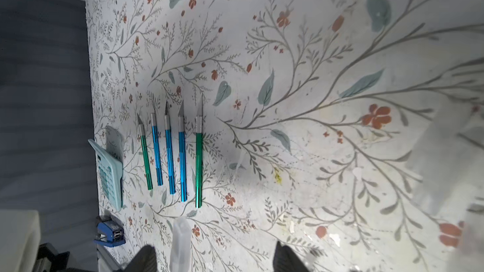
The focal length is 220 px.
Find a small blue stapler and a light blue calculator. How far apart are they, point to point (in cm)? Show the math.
Small blue stapler: at (110, 235), depth ≈ 51.3 cm
Light blue calculator: at (110, 170), depth ≈ 48.3 cm
Difference across the image ≈ 14.5 cm
Depth difference = 51.3 - 48.3 = 3.0 cm
Total distance = √(difference across the image² + depth difference²) = √(14.5² + 3.0²) = 14.8 cm
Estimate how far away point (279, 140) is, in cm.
20.4
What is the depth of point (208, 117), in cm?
27.4
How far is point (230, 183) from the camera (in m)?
0.253
